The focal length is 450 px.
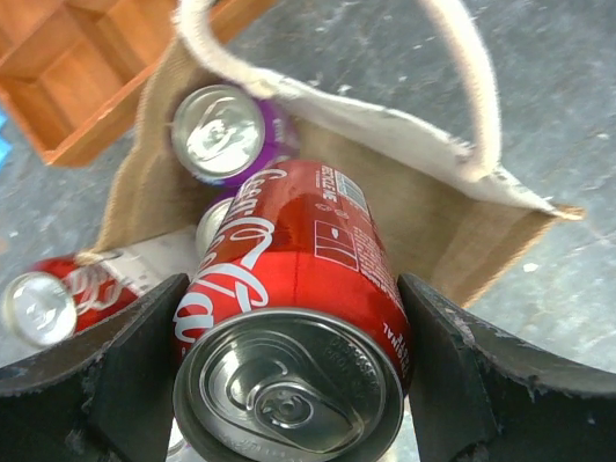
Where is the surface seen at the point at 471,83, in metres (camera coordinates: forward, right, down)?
(0.158, 0.057, -0.052)

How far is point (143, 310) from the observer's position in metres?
0.107

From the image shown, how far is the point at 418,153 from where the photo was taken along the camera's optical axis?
0.296 metres

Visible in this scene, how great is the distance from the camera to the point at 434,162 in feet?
0.967

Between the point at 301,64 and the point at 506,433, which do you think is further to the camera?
the point at 301,64

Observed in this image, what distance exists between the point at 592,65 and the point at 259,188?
11.89 inches

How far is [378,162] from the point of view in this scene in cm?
36.0

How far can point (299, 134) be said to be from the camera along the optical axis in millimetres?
365

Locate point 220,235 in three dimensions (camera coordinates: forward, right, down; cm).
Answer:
(14.0, -2.7, 0.1)

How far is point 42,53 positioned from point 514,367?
16.73 inches

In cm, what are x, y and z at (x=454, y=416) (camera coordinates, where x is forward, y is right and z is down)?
(8.9, 2.9, 3.6)

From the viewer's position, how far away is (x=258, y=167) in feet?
0.877

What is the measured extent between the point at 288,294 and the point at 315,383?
0.022m

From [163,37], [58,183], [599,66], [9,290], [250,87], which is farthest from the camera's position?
[58,183]

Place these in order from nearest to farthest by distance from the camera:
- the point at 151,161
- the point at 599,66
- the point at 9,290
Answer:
the point at 151,161
the point at 9,290
the point at 599,66

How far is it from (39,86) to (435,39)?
1.111 ft

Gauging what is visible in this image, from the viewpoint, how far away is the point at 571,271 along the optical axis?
0.352m

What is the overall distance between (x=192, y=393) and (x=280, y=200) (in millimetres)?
65

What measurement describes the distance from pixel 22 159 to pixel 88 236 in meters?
0.095

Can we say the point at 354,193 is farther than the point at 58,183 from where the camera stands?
No

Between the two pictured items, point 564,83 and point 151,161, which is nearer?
point 151,161

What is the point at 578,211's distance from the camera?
20.4cm

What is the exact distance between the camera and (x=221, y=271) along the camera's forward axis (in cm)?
11.5
